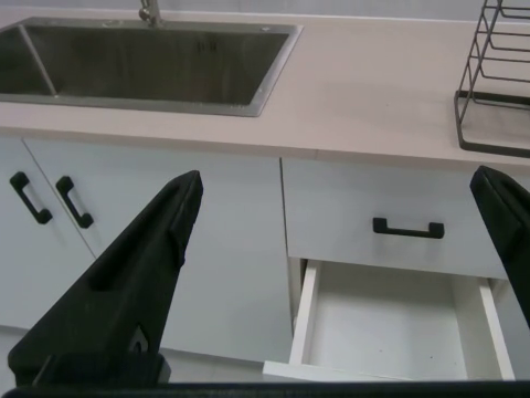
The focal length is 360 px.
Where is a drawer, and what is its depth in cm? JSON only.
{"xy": [394, 324], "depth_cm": 69.9}
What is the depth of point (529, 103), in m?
0.521
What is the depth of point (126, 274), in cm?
8.4
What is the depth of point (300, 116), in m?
0.495
